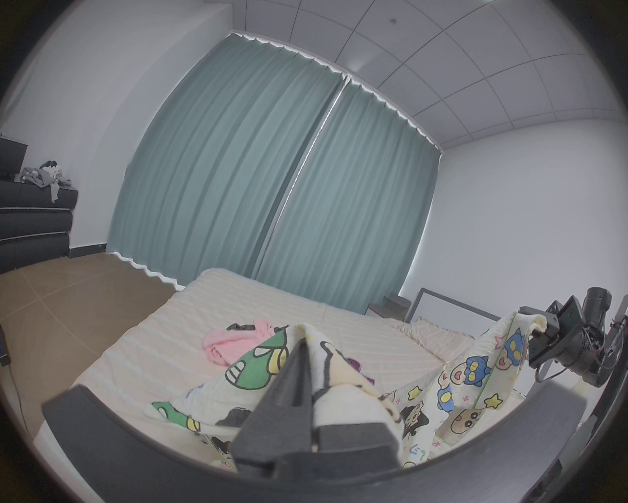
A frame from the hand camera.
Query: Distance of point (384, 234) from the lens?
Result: 182cm.
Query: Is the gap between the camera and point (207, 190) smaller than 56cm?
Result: No.
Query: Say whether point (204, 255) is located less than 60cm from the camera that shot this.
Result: No.
